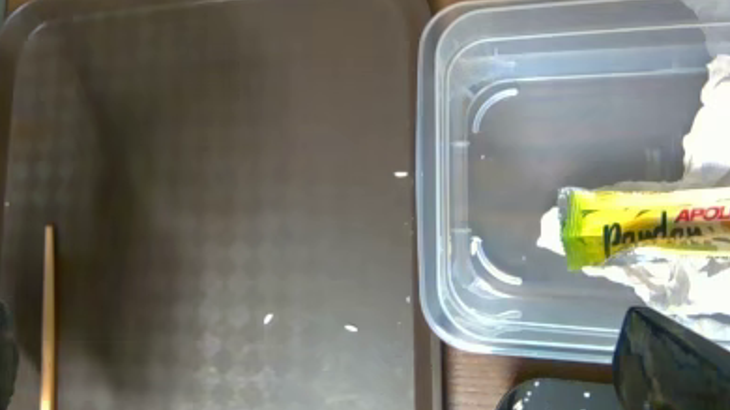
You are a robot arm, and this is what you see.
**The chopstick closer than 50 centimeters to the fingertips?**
yes

